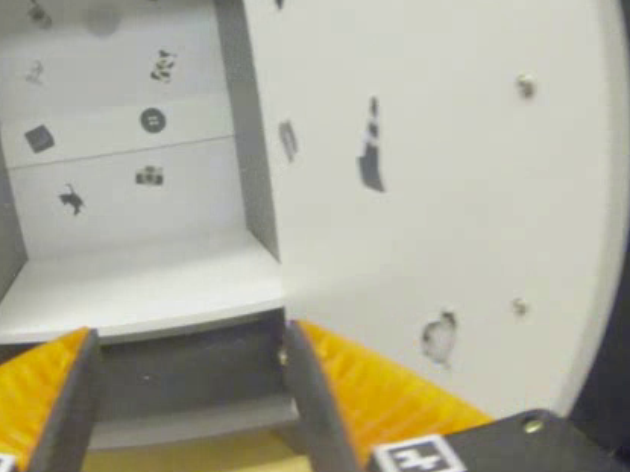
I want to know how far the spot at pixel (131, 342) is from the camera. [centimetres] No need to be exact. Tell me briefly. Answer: Approximately 84 cm.
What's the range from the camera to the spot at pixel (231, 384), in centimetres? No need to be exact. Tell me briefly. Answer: About 72 cm.
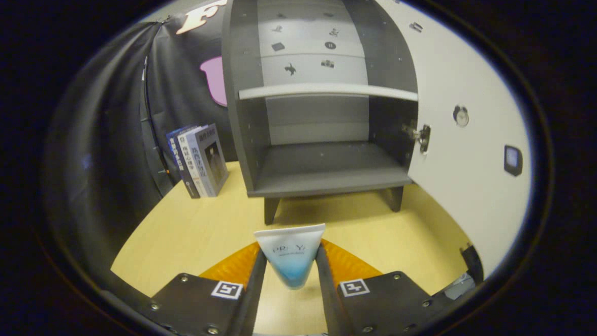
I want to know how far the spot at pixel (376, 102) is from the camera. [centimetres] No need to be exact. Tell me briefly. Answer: Approximately 50 cm.
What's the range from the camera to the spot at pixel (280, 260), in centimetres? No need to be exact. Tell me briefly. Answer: About 11 cm.
